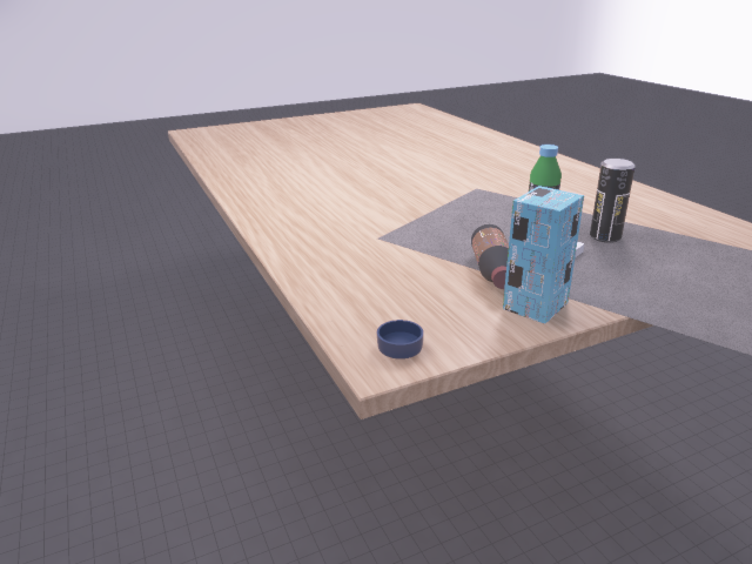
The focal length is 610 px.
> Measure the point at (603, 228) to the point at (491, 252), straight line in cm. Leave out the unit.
26.0
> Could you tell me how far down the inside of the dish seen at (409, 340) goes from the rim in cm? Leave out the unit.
1.6
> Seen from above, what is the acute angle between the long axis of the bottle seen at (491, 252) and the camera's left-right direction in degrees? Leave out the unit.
90
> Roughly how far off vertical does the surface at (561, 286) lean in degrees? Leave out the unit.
0
